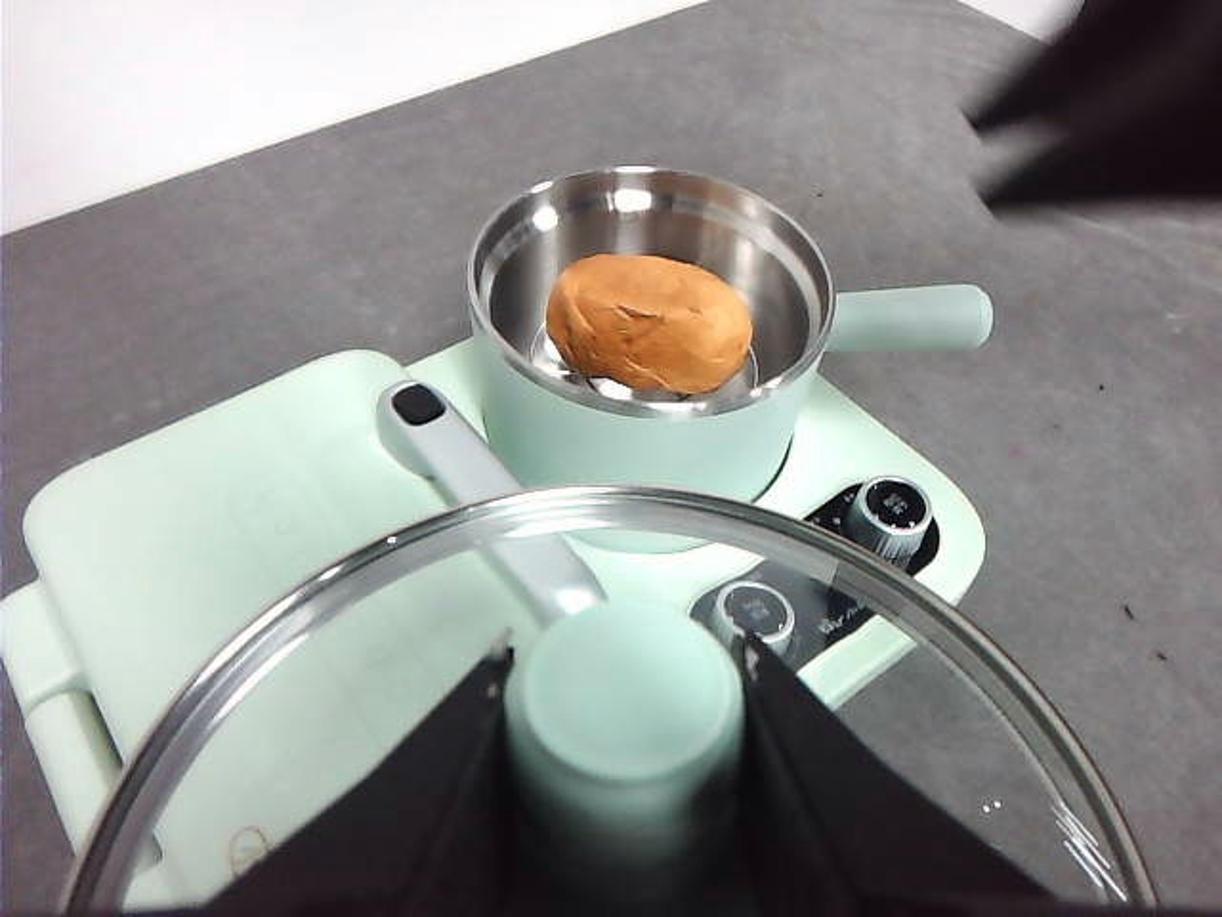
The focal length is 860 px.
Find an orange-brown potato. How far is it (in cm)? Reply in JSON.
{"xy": [650, 321], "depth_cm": 35.1}
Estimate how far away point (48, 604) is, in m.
0.325
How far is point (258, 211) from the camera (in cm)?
60.8
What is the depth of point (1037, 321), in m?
0.583
